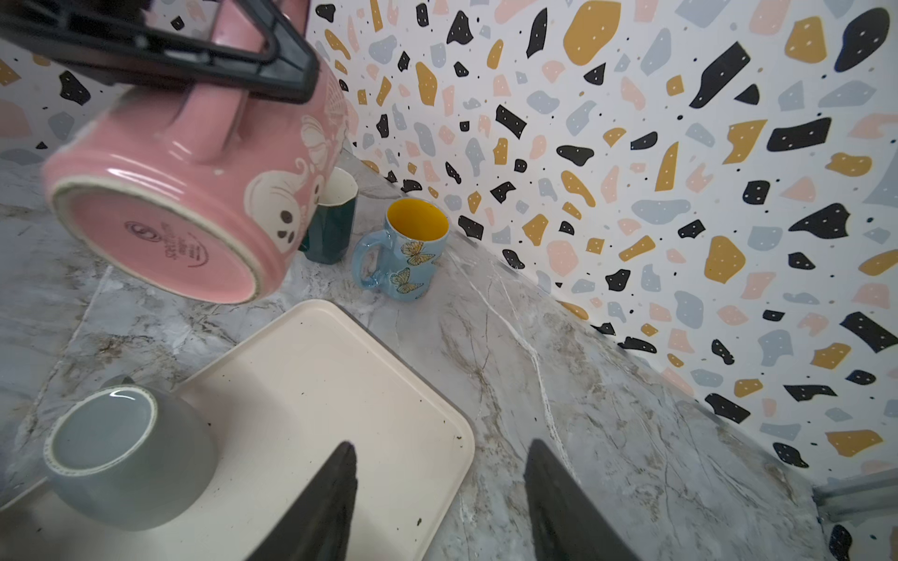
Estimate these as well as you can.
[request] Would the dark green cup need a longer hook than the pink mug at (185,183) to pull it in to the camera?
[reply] yes
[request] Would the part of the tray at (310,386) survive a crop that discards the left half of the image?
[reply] no
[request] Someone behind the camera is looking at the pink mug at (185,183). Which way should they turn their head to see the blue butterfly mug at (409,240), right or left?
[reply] right
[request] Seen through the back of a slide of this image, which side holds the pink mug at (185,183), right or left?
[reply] right
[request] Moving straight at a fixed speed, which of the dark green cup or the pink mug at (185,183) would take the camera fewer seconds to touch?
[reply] the pink mug
